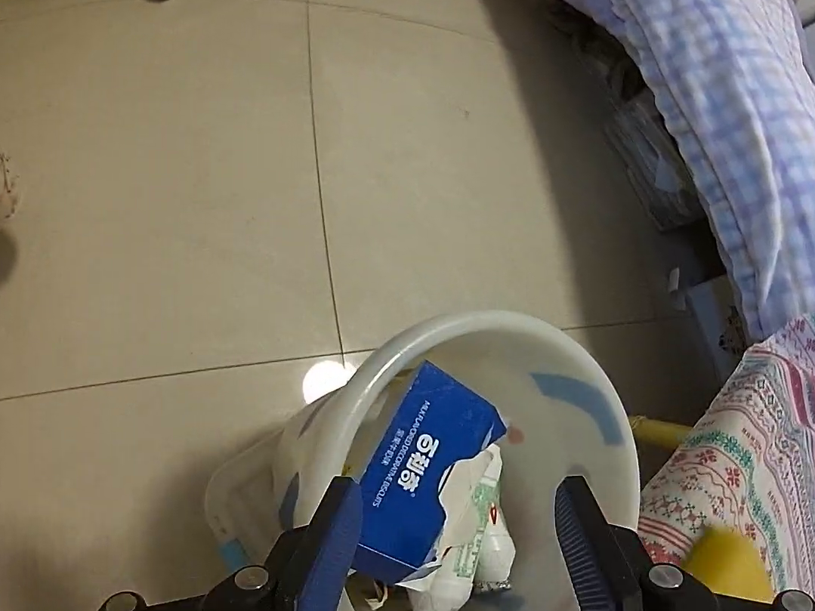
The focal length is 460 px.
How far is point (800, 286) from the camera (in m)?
0.451
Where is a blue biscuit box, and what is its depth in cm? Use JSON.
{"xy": [443, 424], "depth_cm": 22.4}
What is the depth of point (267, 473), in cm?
29.8
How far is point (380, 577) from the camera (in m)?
0.204
